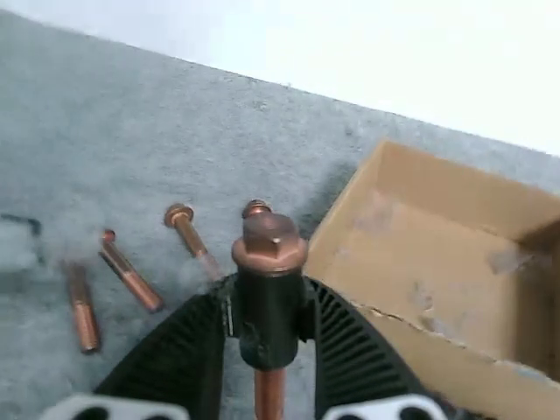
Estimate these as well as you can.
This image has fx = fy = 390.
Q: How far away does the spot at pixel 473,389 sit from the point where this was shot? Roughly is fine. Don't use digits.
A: nineteen centimetres
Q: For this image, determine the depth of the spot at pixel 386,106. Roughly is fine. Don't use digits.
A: forty-eight centimetres
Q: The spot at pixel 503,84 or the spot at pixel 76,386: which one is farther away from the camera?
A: the spot at pixel 503,84
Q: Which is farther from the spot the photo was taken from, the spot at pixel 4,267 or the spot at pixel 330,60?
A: the spot at pixel 330,60
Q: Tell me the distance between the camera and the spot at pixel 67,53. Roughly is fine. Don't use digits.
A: fifty-two centimetres
